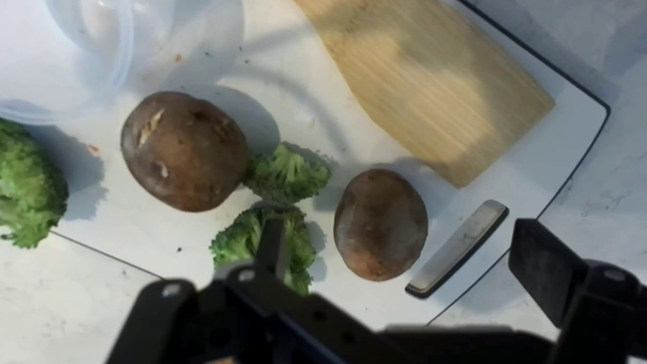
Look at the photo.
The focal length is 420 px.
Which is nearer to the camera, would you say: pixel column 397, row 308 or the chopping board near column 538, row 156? The chopping board near column 538, row 156
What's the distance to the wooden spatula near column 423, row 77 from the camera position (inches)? 7.5 inches
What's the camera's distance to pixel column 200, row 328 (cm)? 11.0 centimetres
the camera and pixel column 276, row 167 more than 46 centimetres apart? No
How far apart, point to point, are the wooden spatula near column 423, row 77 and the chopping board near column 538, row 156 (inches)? 3.2 inches
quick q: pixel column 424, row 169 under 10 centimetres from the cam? No
